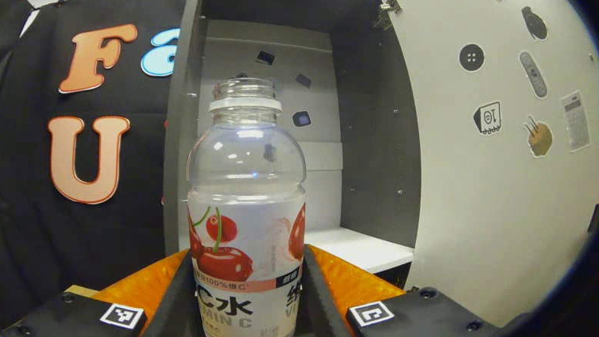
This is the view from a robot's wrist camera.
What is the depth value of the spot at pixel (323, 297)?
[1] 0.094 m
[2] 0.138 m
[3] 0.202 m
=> 1
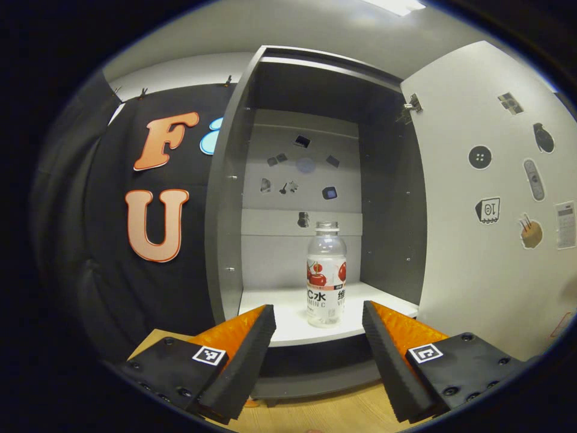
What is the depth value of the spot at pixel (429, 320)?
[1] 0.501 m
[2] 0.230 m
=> 2
